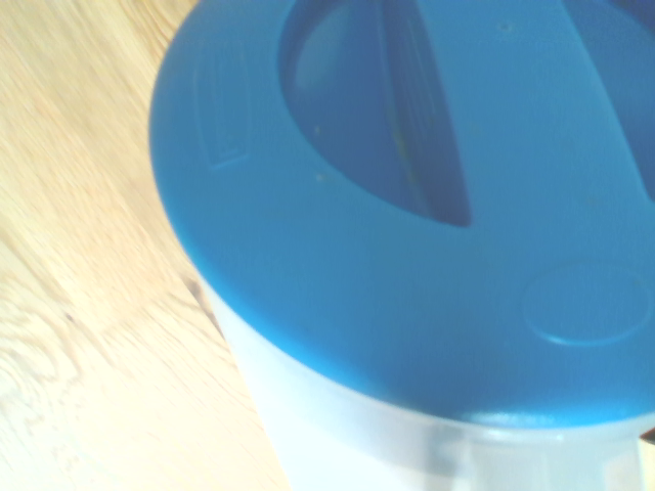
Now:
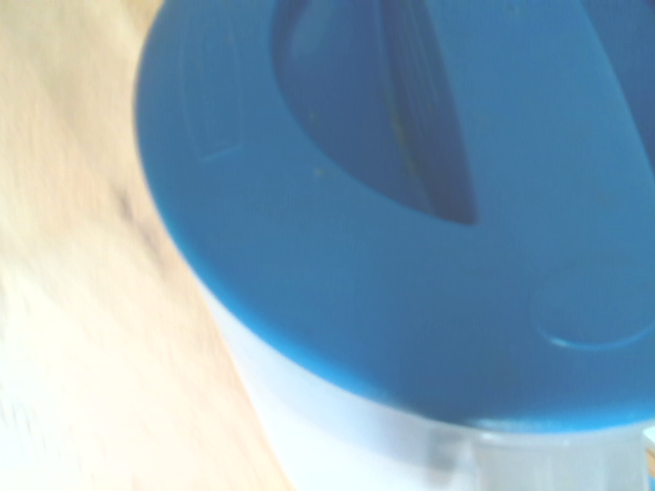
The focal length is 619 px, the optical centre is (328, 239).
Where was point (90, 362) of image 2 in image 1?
[170, 459]
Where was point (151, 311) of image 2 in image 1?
[228, 402]
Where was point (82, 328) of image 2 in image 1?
[161, 422]
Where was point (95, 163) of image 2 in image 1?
[173, 253]
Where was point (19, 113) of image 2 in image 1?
[105, 210]
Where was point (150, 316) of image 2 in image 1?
[227, 407]
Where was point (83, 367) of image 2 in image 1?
[163, 464]
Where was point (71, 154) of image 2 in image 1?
[150, 246]
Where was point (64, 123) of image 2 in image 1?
[145, 217]
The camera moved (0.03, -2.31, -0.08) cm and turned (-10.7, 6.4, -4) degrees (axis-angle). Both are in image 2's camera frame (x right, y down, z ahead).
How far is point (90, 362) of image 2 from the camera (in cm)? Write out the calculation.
Match in image 1: (170, 459)
Lens distortion: small
With the camera's turn undone = (170, 459) rotated by (10.7, -6.4, 4) degrees = (92, 327)
Parallax in y = 327 − 362 = -35 px
Pixels from centre = 327 − 239 = 88 px
Depth = (focal length × move down − pixels from centre × move ahead) ÷ parallax = (619 × (-2.31) − 88 × (-0.08)) ÷ (-35) = (-1429.89 − (-7.04)) ÷ (-35) = -1422.85 ÷ (-35) = 40.7 cm
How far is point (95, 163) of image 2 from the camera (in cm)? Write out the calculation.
Match in image 1: (173, 253)
Lens distortion: small
With the camera's turn undone = (173, 253) rotated by (10.7, -6.4, 4) degrees = (97, 121)
Parallax in y = 121 − 163 = -42 px
Pixels from centre = 121 − 239 = -118 px
Depth = (focal length × move down − pixels from centre × move ahead) ÷ parallax = (619 × (-2.31) − (-118) × (-0.08)) ÷ (-42) = (-1429.89 − 9.44) ÷ (-42) = -1439.33 ÷ (-42) = 34.3 cm
